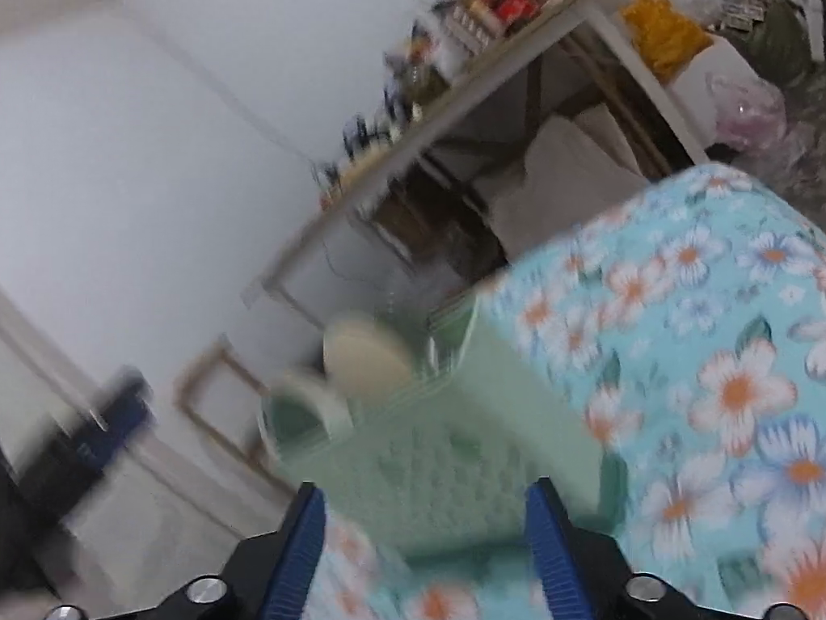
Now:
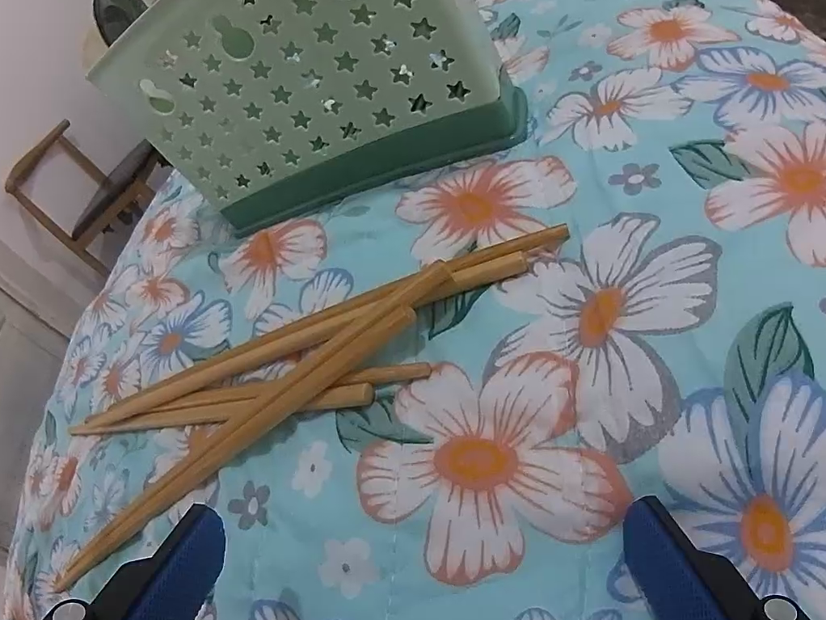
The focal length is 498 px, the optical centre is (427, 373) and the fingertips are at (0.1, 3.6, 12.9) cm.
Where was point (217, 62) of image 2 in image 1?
[380, 480]
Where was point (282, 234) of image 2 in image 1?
[447, 598]
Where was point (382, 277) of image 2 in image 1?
out of view
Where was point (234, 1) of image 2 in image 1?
[387, 452]
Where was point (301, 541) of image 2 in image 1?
out of view
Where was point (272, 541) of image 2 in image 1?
out of view
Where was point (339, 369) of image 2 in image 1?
out of view
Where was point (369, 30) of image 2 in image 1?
[488, 472]
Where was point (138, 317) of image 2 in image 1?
out of view
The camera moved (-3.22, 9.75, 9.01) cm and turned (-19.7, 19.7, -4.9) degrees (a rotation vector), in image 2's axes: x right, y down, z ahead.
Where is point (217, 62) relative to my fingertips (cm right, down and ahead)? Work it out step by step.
Same point in image 1: (380, 480)
Lens distortion: too large to triangulate
Depth ≈ 17.4 cm
Right of the camera ≈ -9.2 cm
Down from the camera ≈ -13.7 cm
From the fingertips = (right, down, depth) - fingertips = (-9.2, -13.7, 17.4) - (0.1, 3.6, 12.9) = (-9.3, -17.3, 4.5) cm
Between the fingers? no
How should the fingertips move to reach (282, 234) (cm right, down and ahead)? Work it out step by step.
Same point in image 1: (447, 598)
Lens distortion: too large to triangulate
Depth ≈ 21.5 cm
Right of the camera ≈ -6.6 cm
Down from the camera ≈ -6.3 cm
From the fingertips = (right, down, depth) - fingertips = (-6.6, -6.3, 21.5) - (0.1, 3.6, 12.9) = (-6.7, -9.9, 8.6) cm
Between the fingers? no
